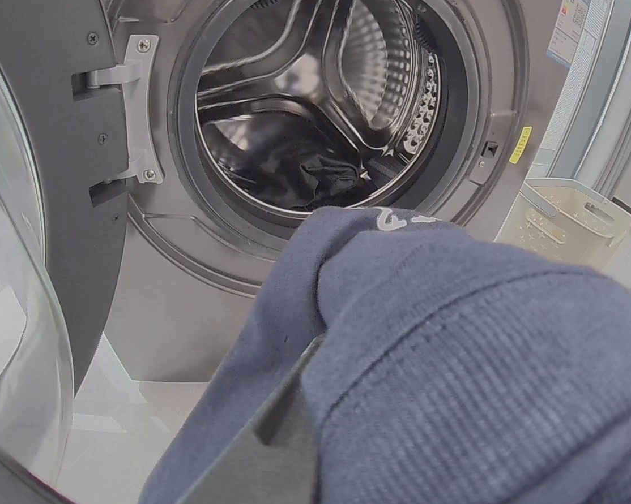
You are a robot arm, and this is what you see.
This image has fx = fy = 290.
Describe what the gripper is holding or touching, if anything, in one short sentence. The gripper is holding a blue piece of fabric with a ribbed section.
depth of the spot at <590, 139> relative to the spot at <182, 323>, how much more 84.3 centimetres
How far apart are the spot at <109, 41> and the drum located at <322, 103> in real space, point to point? 41.1 centimetres
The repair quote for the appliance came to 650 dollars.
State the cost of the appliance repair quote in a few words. 650 dollars
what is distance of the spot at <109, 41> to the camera 13.8 centimetres
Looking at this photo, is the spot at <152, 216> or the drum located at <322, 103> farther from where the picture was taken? the drum located at <322, 103>
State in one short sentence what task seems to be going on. Laundry is being loaded into or taken out of a washing machine.
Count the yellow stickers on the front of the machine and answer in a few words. One yellow sticker.
